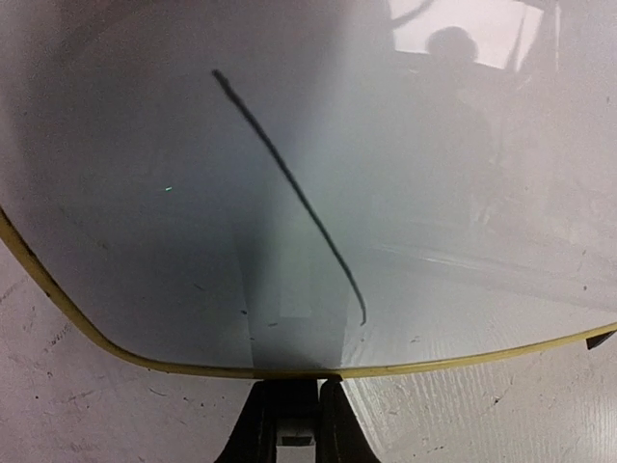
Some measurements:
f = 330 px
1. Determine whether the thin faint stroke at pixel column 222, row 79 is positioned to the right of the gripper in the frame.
No
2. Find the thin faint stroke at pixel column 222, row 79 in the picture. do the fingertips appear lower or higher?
Lower
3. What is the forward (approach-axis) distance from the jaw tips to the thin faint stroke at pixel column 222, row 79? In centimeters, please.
7.6cm
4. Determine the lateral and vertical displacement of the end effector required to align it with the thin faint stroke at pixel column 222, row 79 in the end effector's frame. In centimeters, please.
Left 3.3cm and up 8.8cm
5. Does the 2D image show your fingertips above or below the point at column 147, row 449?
Above
